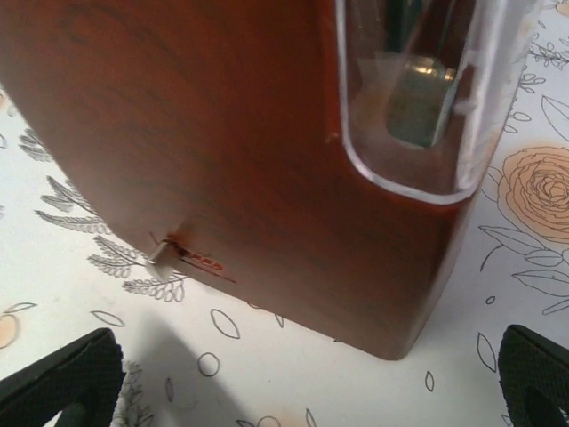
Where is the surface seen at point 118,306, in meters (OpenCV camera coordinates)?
(-0.048, 0.027, 0.113)

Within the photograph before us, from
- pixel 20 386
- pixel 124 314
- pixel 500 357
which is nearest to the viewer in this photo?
pixel 20 386

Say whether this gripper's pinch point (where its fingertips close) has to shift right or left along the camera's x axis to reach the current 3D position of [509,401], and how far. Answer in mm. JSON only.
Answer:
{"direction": "right", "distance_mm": 47}

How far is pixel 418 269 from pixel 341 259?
13 millimetres

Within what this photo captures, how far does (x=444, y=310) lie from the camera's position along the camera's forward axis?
0.344ft

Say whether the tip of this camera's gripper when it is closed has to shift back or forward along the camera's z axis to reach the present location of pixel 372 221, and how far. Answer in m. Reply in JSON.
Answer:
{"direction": "back", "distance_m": 0.039}

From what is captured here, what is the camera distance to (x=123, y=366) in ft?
0.340

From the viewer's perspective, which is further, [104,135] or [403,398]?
[403,398]

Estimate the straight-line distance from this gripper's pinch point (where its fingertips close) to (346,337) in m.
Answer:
0.010

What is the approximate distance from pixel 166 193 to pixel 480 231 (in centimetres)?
9.3

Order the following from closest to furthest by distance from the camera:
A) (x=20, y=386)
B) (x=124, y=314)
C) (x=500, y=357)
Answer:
(x=20, y=386)
(x=500, y=357)
(x=124, y=314)

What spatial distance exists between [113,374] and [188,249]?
36mm

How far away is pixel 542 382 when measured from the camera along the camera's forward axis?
2.92 inches

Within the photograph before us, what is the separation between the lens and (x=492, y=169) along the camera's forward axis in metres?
0.127

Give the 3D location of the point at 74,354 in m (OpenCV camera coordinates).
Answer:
(-0.044, 0.029, 0.081)

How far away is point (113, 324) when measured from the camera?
110mm

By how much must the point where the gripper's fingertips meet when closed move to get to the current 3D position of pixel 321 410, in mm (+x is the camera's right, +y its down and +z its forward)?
(2, 15, 0)

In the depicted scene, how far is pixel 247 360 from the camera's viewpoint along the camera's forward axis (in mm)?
102

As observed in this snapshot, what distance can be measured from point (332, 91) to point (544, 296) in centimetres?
10.0

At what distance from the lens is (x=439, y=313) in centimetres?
10.4

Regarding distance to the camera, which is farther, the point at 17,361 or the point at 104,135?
the point at 17,361

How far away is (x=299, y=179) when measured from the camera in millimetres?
56

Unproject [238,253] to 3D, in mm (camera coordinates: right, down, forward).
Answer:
(-10, 9, 85)

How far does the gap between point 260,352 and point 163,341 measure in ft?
0.090

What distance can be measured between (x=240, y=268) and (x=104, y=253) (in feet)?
0.180

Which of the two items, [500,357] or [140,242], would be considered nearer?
[500,357]

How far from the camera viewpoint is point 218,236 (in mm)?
83
